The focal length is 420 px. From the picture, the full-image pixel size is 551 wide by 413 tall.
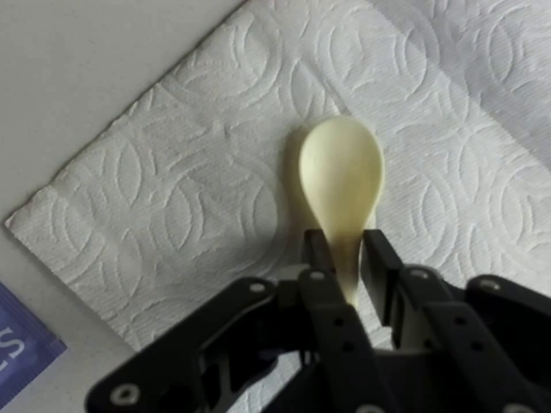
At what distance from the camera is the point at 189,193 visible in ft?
0.575

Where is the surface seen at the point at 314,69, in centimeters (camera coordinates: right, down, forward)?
(1.7, -6.1, 18.8)

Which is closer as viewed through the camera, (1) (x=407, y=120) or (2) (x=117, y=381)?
(2) (x=117, y=381)

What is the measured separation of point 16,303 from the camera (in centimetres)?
16.1

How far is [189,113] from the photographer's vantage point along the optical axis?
0.586ft

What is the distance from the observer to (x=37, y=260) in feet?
0.543

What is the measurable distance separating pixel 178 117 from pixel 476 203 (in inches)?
5.37

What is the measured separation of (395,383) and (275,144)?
0.117 meters

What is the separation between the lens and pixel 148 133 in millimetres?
176

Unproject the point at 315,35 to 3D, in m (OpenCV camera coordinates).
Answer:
(0.018, -0.077, 0.190)

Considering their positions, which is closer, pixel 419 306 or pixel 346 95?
pixel 419 306

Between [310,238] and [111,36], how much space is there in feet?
0.397

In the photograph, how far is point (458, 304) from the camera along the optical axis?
105mm

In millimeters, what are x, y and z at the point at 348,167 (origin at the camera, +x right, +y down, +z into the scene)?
(31, -16, 178)

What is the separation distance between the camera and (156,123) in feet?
0.580

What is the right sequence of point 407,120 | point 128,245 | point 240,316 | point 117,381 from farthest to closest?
point 407,120 > point 128,245 > point 240,316 > point 117,381

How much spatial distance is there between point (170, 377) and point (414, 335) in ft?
0.209

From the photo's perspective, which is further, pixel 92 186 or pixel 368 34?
pixel 368 34

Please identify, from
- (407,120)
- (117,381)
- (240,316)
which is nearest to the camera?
(117,381)

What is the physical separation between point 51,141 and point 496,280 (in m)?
0.169

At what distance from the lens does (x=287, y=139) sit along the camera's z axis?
0.183m

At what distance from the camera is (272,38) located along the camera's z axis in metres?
0.188

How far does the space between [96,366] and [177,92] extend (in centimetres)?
11.6
